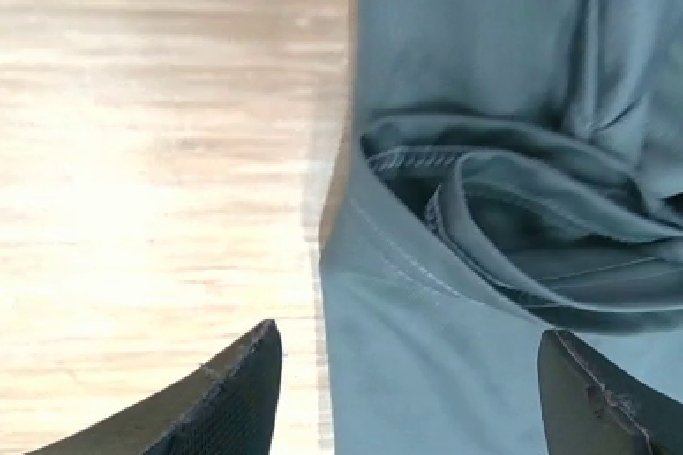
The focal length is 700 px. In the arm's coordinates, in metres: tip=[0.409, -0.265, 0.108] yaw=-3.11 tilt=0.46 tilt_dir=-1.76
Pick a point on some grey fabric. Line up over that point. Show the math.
Grey fabric: at (673, 85)
Where the gripper would land: (393, 227)
Offset right in the picture ~ 0.087 m
Offset up in the picture ~ 0.037 m
Picture right, in the arm's axes = (cos(yaw), sin(yaw)) = (cos(-3.11), sin(-3.11)) = (-1.000, -0.032)
Picture up, in the arm's axes = (-sin(yaw), cos(yaw)) = (0.032, -1.000)
Move = offset right * picture right + offset up * picture up = 0.087 * (-1.000, -0.032) + 0.037 * (0.032, -1.000) = (-0.086, -0.040) m
Target = tip + move = (0.409, -0.265) + (-0.086, -0.040) = (0.323, -0.305) m
Distance to move = sqrt((-0.086)**2 + (-0.040)**2) = 0.095 m
Lined up before moving (within 0.02 m)? 0.095 >= 0.02, so no
